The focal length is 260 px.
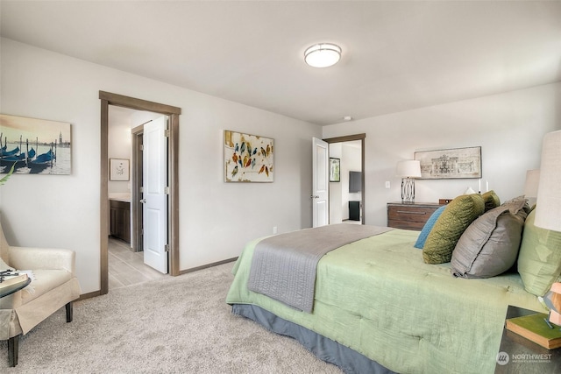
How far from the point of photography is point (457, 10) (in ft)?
6.19

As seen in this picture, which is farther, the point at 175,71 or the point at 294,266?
the point at 175,71

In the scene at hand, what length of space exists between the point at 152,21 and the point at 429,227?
264cm

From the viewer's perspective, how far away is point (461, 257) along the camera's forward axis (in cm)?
143

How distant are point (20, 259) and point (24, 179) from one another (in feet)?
2.38

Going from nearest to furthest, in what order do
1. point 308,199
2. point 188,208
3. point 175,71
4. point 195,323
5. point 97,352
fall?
point 97,352
point 195,323
point 175,71
point 188,208
point 308,199

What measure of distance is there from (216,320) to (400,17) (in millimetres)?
2789

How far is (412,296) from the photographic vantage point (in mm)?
1371

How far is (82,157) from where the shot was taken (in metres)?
2.64

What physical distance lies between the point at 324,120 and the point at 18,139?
4.29m

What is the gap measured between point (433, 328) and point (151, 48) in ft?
9.79

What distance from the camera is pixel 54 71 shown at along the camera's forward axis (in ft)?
8.18

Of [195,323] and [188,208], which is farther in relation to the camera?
[188,208]

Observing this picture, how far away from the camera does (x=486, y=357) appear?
1.14 meters

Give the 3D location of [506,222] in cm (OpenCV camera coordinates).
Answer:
(114, 18, 133)

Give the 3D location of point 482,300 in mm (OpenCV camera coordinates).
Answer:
(916, 517, 1198)

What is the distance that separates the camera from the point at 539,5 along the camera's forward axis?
1844mm

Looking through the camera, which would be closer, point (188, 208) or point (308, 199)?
point (188, 208)

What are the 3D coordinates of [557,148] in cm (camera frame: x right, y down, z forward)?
(76, -11, 73)

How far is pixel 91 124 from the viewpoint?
2691 millimetres

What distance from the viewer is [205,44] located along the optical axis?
2344 millimetres

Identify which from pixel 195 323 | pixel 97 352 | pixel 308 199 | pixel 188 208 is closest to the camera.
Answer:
pixel 97 352

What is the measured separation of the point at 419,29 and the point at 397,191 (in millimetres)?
2892
